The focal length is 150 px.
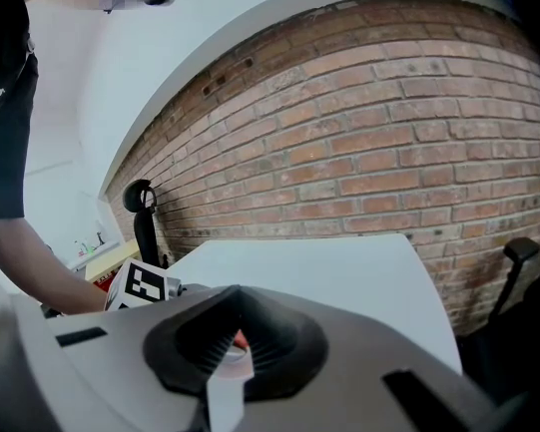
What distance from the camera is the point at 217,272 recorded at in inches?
16.81

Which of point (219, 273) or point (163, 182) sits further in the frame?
point (163, 182)

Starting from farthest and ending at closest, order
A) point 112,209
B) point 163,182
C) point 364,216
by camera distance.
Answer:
point 112,209 → point 163,182 → point 364,216

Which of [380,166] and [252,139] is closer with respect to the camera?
[380,166]

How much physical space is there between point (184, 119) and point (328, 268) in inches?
27.46

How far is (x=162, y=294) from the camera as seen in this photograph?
0.486ft

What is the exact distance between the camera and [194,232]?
709 mm

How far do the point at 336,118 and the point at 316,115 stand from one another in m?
0.050

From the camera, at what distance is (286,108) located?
359mm

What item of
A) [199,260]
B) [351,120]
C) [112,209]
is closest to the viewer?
[351,120]

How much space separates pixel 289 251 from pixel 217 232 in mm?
352

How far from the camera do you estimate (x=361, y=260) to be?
1.070ft

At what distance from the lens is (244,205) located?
1.738 ft

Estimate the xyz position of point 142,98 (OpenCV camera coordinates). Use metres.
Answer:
(-0.452, -0.440, 0.354)

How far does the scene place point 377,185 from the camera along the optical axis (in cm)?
35.5

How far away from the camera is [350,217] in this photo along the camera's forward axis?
414 millimetres

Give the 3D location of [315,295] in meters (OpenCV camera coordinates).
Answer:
(0.093, 0.155, 0.278)

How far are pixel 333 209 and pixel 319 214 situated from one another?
0.043m

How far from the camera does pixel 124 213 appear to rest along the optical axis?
1.071 metres

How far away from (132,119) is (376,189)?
89.7 cm

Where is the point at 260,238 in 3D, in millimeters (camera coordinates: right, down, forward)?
(-36, 86, 562)

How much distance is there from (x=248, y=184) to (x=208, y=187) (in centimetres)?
18.3

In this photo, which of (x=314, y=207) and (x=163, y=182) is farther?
(x=163, y=182)
